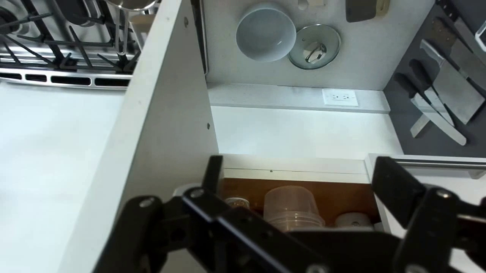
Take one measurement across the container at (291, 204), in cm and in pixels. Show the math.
Real span ≈ 9.5 cm
Opposite edges: (263, 210), (316, 205)
Apparent span = √((316 − 263)² + (210 − 205)²) = 53 px
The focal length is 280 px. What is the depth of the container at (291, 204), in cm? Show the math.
Depth = focal length × real span / apparent span = 280 × 9.5 / 53 = 50.2 cm
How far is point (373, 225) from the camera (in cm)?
61.9
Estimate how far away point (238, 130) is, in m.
0.940
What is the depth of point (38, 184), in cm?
77.8
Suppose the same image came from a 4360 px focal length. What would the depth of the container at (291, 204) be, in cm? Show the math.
Depth = focal length × real span / apparent span = 4360 × 9.5 / 53 = 781.5 cm
